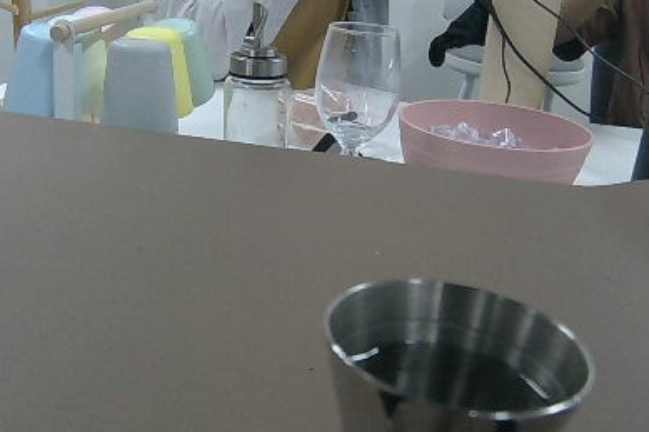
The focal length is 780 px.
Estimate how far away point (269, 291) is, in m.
0.401
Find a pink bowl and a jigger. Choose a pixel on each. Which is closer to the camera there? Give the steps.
Pink bowl: pixel (551, 165), depth: about 71.6 cm
Jigger: pixel (459, 382), depth: about 15.6 cm
Depths: 15.6 < 71.6
Closer: jigger
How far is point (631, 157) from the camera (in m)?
1.080
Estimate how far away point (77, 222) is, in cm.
46.5
